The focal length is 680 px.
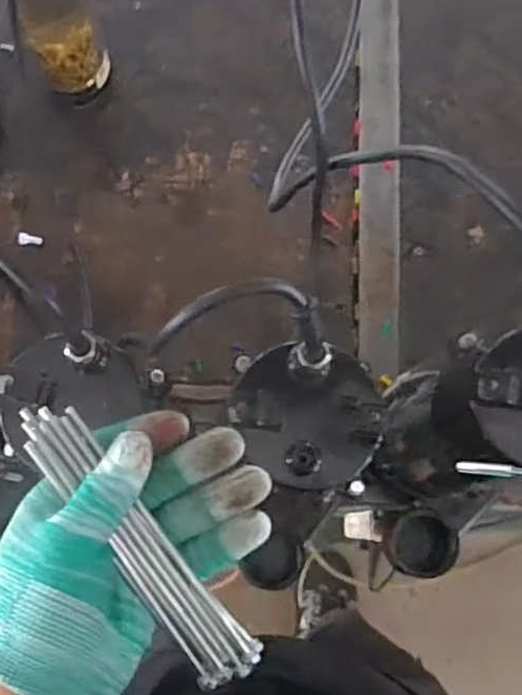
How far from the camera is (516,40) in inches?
28.07

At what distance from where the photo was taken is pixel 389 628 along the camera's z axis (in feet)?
4.378

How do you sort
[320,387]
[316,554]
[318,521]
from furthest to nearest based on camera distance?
[316,554]
[318,521]
[320,387]

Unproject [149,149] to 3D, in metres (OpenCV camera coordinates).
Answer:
(-0.109, -0.187, 0.670)

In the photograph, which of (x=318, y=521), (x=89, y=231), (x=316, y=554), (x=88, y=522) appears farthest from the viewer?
(x=316, y=554)

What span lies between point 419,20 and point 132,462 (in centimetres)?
57.7

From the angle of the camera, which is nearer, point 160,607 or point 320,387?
point 160,607

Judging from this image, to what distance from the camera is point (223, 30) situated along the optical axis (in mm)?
695

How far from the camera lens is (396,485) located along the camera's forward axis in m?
0.582

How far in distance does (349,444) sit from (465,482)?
22.5cm

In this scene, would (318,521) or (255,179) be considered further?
(255,179)

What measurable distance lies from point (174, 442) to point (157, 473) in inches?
0.69

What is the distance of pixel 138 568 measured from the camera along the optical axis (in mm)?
320

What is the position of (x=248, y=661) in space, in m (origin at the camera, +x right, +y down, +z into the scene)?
(-0.006, 0.154, 0.320)

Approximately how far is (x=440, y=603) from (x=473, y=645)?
0.092 metres

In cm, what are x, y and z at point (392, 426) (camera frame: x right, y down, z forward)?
(10.8, 6.8, 58.3)

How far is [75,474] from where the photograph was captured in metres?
0.320

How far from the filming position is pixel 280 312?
0.641 meters

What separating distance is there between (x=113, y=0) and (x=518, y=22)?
38.6cm

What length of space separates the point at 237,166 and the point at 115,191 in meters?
0.118

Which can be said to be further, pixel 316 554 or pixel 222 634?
pixel 316 554

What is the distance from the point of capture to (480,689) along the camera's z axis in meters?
1.265

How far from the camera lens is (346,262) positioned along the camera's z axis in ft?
2.170
